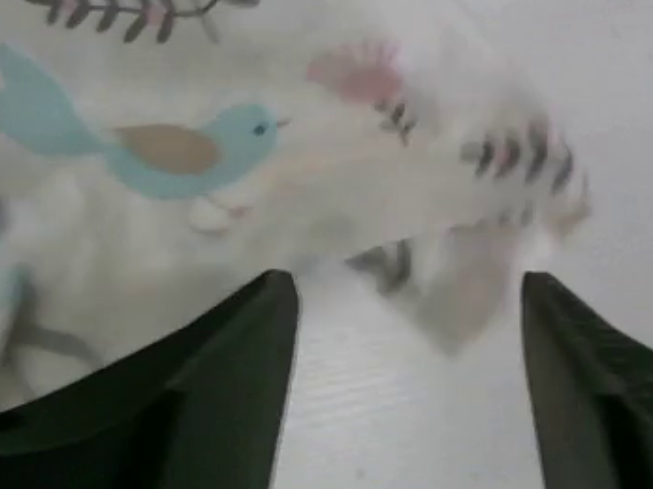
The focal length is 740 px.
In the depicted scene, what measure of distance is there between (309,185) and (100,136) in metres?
0.06

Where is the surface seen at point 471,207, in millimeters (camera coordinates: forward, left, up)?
(249, -50, 13)

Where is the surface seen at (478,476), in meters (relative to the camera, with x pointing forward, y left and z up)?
(0.280, -0.058, -0.089)

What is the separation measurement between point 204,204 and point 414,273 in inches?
2.88

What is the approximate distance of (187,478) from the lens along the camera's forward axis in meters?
0.09

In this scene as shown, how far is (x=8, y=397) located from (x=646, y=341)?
0.23 metres

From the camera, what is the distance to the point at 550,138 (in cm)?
25.0

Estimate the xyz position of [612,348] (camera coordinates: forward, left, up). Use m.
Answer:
(0.095, -0.038, -0.014)

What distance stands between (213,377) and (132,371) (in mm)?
10

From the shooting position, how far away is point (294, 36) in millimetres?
215

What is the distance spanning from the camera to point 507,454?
0.28 meters

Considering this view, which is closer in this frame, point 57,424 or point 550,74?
point 57,424

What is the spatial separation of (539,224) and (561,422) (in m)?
0.17

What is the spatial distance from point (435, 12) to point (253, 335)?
147 millimetres

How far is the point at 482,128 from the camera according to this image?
242 mm

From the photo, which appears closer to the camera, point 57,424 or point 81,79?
point 57,424

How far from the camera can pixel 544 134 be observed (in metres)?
0.25

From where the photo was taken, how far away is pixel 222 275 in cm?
23.0

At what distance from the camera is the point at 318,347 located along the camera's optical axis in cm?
24.4

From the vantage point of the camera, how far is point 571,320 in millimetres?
107

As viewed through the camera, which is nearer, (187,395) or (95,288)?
(187,395)

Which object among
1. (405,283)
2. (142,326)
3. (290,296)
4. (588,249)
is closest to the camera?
(290,296)

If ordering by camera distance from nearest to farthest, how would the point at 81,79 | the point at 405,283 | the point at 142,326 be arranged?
the point at 81,79, the point at 142,326, the point at 405,283
